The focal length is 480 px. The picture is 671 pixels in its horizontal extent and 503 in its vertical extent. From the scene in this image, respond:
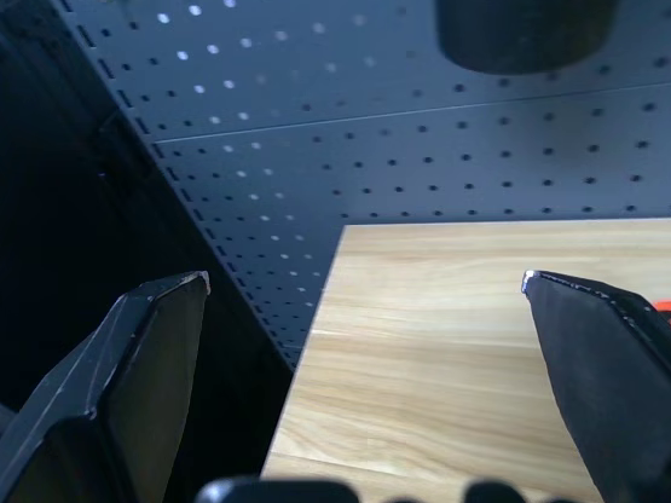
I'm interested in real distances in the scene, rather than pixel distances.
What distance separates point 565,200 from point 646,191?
46mm

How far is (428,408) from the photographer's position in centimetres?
26.7

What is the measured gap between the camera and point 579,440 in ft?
0.278

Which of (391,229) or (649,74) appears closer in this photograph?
(649,74)

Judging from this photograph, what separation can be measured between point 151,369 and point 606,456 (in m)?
0.073

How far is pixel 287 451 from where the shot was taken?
0.916ft

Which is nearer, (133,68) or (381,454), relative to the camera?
(381,454)

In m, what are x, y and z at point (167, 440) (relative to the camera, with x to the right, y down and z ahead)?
(-0.027, 0.031, 0.077)

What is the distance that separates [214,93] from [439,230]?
0.192 metres

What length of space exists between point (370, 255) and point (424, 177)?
0.233 feet

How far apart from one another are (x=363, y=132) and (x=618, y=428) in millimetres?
275

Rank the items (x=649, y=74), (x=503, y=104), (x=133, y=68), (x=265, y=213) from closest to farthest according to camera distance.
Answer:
(x=649, y=74) < (x=503, y=104) < (x=133, y=68) < (x=265, y=213)

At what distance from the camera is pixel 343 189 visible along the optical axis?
37.0 cm

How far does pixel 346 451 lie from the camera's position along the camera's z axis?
10.49 inches

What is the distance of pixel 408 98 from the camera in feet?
0.970

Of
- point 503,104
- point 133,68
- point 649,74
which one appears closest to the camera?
point 649,74

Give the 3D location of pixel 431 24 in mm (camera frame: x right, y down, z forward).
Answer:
(52, -124, 259)

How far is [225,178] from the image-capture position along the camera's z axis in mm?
406

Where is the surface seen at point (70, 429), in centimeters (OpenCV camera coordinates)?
(-3.3, 2.2, 5.9)

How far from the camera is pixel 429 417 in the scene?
0.263 meters

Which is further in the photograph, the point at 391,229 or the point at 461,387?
the point at 391,229

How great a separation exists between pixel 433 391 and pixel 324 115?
19.1 cm

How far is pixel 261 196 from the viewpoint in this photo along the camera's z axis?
1.342ft
